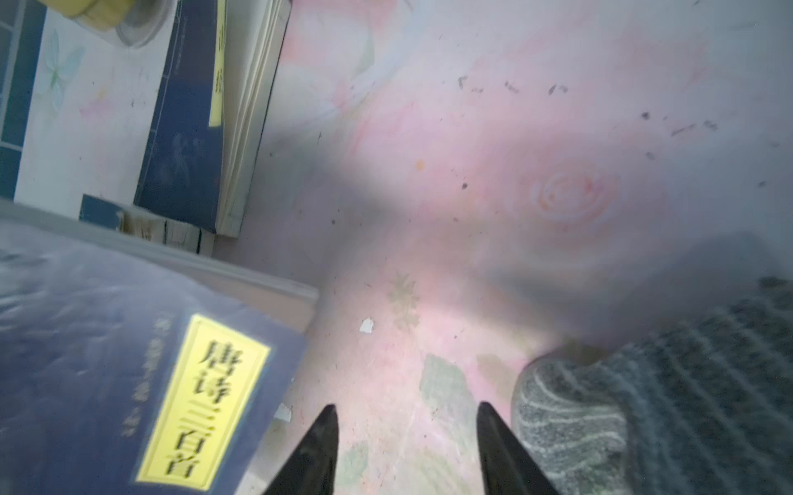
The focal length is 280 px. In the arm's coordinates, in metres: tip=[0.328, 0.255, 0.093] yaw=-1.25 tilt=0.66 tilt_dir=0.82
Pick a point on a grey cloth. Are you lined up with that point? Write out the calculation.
Grey cloth: at (590, 423)
Where the gripper would land if lowered straight down: (443, 355)
Offset right in the image ≈ 0.073 m
Offset up in the image ≈ -0.023 m
Image right, in the arm's axes = (cos(yaw), sin(yaw)) = (cos(-1.25), sin(-1.25)) = (0.315, -0.949)
Image up, in the arm's axes = (-sin(yaw), cos(yaw)) = (0.949, 0.315)
Move = offset right × image right + offset up × image up = 0.073 × (0.315, -0.949) + (-0.023) × (0.949, 0.315) = (0.001, -0.077) m
New position = tip + move = (0.328, 0.255) + (0.001, -0.077) = (0.329, 0.178) m
Length of the move = √(0.001² + (-0.077)²) = 0.077 m
Lined up (within 0.02 m)? 0.077 ≥ 0.02, so no
